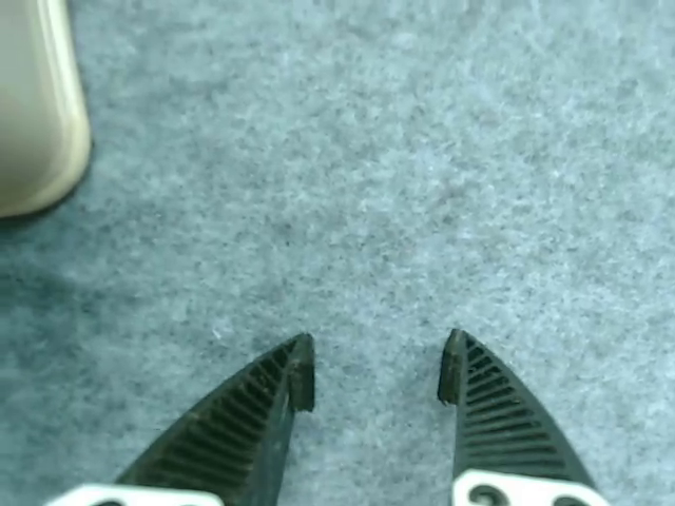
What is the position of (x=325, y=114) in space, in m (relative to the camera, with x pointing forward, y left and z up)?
(0.128, 0.007, 0.037)

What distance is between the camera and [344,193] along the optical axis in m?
0.128

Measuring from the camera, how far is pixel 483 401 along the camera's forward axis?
9.8cm

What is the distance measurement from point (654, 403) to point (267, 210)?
0.120 metres

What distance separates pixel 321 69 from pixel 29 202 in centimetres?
8.0

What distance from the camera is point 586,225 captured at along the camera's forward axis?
13.4 cm

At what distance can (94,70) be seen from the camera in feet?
0.405

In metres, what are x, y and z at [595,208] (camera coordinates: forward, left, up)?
(0.135, -0.068, 0.013)

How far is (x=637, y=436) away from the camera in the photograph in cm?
13.3

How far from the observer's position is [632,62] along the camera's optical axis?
13.8cm

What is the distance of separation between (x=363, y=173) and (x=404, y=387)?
0.192 ft

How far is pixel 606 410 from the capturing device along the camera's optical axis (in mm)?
132

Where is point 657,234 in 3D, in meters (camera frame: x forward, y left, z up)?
(0.136, -0.087, 0.005)

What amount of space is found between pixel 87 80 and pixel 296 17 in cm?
5.7

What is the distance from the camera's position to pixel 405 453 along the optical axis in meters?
0.127

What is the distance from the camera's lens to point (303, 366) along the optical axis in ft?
0.346

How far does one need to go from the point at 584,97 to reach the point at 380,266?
0.248ft
